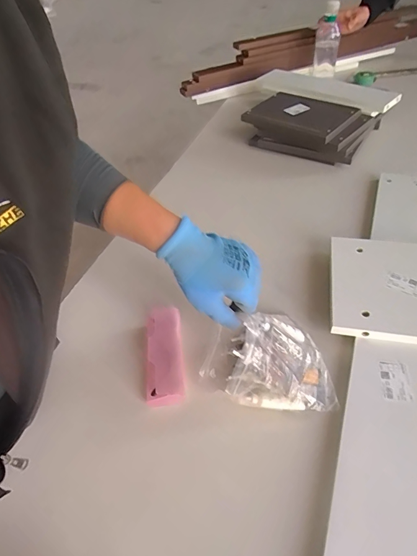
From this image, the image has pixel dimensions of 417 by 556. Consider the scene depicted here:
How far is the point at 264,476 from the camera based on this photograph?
1.491ft

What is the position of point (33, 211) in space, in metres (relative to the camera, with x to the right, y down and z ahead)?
(-0.116, -0.044, 0.239)

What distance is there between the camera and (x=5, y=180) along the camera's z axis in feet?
0.71

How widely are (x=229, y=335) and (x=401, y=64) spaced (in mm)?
1634

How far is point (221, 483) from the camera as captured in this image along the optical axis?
1.497 ft

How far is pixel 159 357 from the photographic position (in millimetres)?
534

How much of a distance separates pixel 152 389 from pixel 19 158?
1.214ft

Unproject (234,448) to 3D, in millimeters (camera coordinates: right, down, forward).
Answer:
(35, 226, 479)

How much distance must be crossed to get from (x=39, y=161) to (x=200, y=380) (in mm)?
388

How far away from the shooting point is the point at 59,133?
0.769ft

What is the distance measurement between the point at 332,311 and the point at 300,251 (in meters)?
0.21

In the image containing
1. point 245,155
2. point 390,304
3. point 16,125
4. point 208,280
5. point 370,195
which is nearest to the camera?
point 16,125

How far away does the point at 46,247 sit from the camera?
0.26 meters

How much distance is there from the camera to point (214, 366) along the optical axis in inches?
20.68

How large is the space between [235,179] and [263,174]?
106 mm

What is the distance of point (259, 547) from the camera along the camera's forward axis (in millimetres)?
408

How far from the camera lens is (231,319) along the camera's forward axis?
0.45 meters

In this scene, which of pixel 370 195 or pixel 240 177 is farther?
pixel 240 177

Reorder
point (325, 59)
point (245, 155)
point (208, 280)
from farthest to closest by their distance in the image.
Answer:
1. point (325, 59)
2. point (245, 155)
3. point (208, 280)

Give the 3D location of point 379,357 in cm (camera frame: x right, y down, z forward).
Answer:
(24.9, 11.6, 52.6)

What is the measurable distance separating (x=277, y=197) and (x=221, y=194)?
0.682 ft

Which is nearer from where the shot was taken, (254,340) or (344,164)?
(254,340)

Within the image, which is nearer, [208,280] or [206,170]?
[208,280]
